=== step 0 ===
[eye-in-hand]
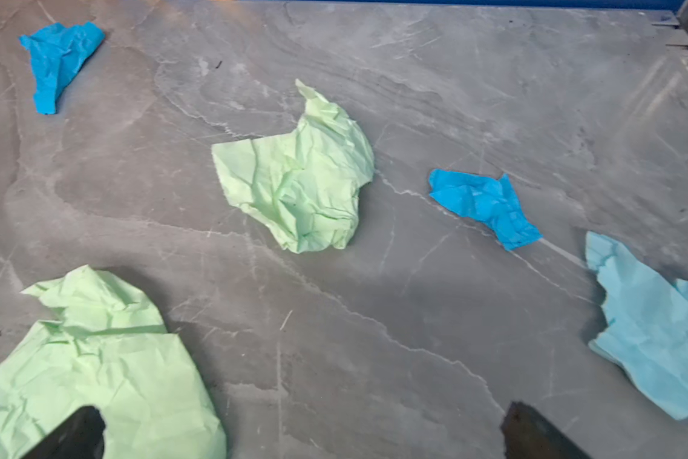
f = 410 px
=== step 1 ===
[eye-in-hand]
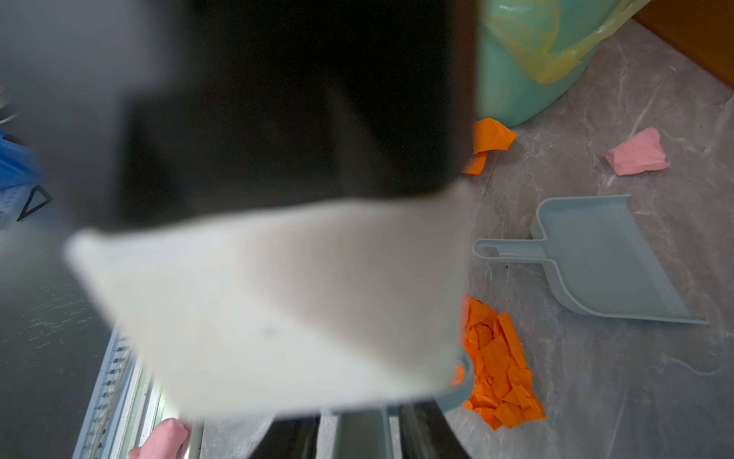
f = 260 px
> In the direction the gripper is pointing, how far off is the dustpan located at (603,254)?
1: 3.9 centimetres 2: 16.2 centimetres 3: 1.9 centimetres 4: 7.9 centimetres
2
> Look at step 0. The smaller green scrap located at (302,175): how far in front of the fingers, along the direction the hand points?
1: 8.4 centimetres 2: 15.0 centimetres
2
